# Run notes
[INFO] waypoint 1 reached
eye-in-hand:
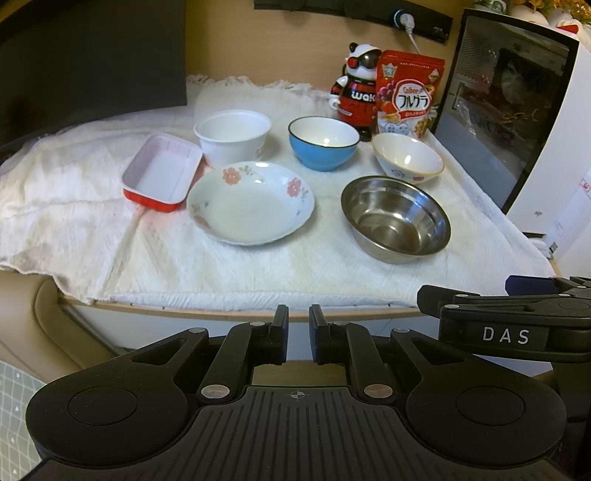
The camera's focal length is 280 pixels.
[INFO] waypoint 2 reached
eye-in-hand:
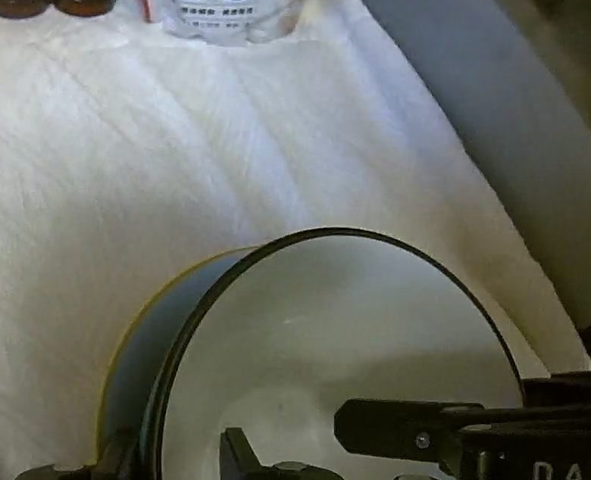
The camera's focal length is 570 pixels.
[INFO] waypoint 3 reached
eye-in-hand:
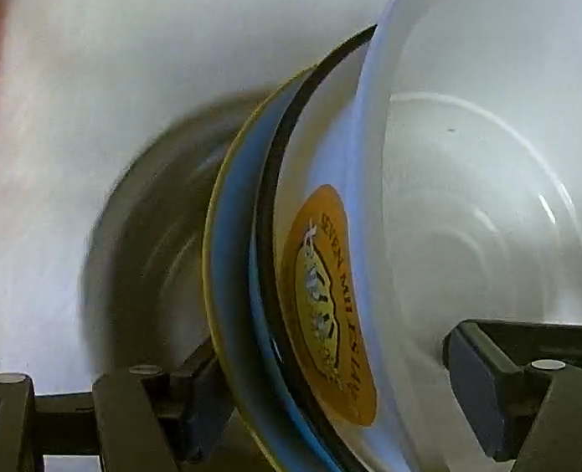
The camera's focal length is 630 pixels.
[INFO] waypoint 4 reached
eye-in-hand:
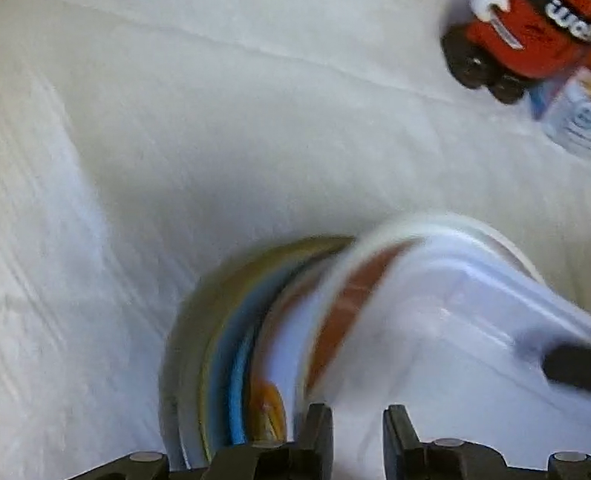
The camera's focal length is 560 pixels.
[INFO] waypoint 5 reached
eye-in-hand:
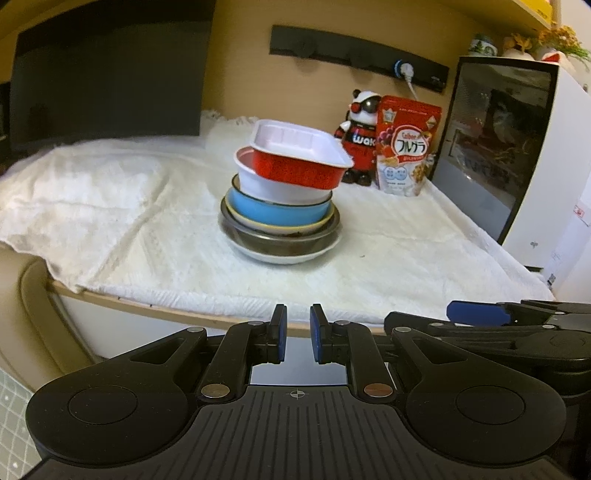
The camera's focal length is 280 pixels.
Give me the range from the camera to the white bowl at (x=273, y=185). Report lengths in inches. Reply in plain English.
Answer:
Depth: 12.4 in.
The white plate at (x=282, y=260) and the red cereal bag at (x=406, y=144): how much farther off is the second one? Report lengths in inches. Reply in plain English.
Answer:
Estimated 10.3 in.
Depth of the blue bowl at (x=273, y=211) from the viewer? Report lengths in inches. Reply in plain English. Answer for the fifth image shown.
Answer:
The camera is 13.2 in from the blue bowl at (x=273, y=211).
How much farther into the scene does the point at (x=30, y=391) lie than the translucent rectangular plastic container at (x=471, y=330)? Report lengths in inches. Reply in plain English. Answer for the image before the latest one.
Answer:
Depth difference is 1.9 in.
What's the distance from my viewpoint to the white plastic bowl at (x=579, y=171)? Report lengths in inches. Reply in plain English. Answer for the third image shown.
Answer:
7.1 in.
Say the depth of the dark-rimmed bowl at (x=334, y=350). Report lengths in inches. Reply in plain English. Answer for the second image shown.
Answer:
7.9 in or so.
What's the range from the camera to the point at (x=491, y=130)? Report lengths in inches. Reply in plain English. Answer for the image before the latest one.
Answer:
The camera is 18.2 in from the point at (x=491, y=130).
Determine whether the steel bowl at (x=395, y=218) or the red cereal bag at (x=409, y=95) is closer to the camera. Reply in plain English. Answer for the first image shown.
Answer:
The steel bowl.
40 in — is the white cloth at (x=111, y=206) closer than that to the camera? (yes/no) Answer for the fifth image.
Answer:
Yes
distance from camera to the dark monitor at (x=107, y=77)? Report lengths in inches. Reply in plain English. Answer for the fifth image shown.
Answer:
19.0 in.
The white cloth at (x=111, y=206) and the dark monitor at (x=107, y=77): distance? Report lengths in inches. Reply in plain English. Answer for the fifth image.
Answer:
14.6 in
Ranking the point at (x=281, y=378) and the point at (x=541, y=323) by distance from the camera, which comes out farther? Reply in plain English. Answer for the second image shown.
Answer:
The point at (x=541, y=323) is further away.
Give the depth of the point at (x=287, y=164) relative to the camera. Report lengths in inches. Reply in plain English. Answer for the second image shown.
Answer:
The point at (x=287, y=164) sits about 13.0 in away.
